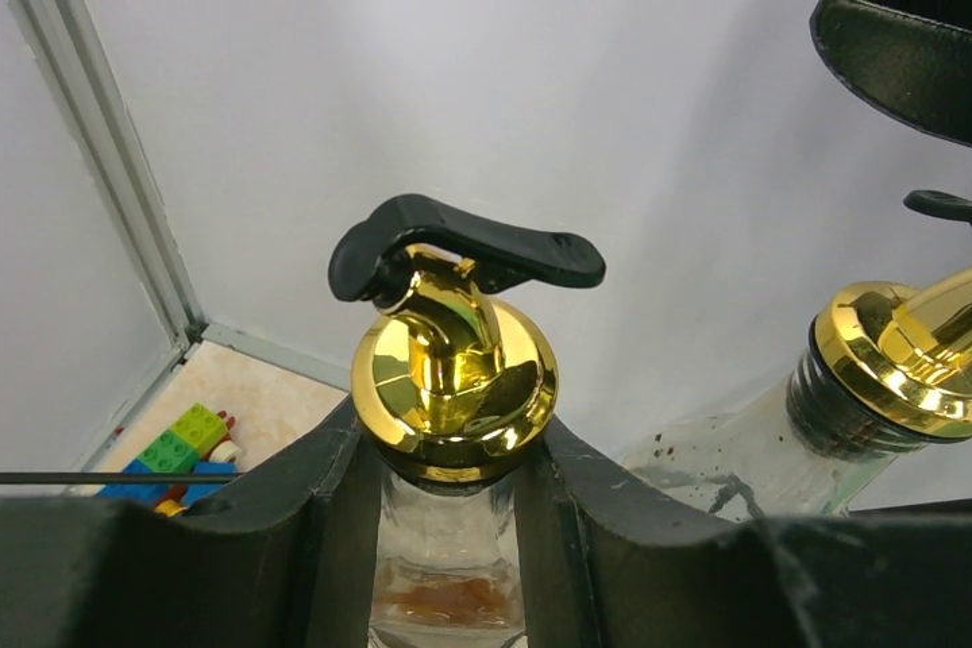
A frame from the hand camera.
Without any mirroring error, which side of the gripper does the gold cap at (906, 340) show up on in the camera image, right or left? right
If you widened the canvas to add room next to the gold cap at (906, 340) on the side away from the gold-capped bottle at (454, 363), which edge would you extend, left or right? right
